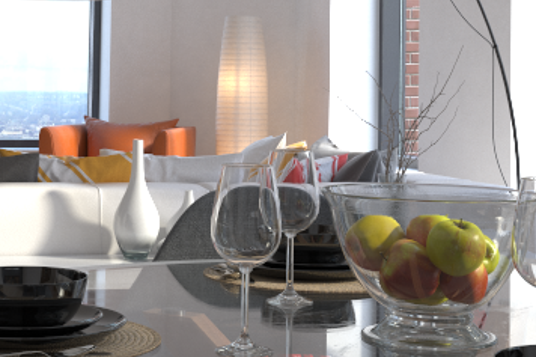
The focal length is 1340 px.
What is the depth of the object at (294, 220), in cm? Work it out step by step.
Edge pixels: (299, 147), (291, 315)
True size ≈ 24.6 cm
Apparent size = √((299 − 291)² + (315 − 147)²) = 168 px
Depth = focal length × true size / apparent size = 1340 × 24.6 / 168 = 196.2 cm
